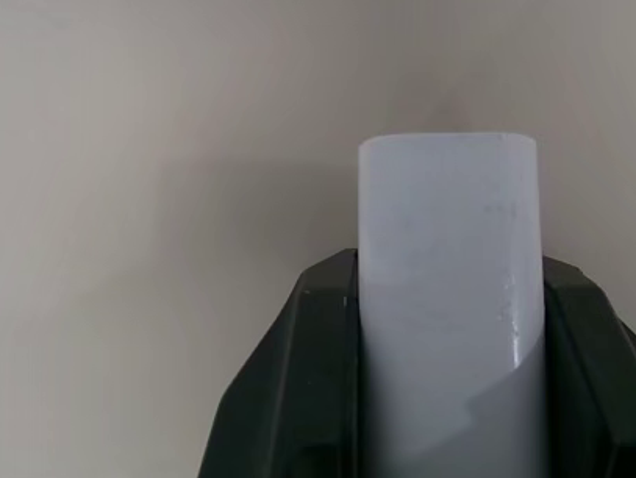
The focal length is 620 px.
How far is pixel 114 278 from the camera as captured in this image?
0.368 feet

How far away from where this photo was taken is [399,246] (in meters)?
0.07

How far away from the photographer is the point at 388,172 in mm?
76

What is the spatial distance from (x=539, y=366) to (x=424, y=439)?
1.6cm

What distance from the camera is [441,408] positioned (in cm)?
7.0

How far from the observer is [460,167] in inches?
2.92

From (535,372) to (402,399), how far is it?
16 millimetres

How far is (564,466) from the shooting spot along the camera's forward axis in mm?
66

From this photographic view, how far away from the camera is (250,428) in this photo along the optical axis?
0.06m

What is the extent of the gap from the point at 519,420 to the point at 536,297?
14 mm

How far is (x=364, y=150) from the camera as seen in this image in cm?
7.9

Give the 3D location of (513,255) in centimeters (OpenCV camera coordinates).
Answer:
(2.3, 0.2, 7.1)

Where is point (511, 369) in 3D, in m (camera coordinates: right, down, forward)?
(0.022, 0.015, 0.069)

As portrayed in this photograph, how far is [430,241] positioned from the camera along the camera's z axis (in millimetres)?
73

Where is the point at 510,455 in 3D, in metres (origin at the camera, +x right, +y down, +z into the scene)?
(0.022, 0.024, 0.068)
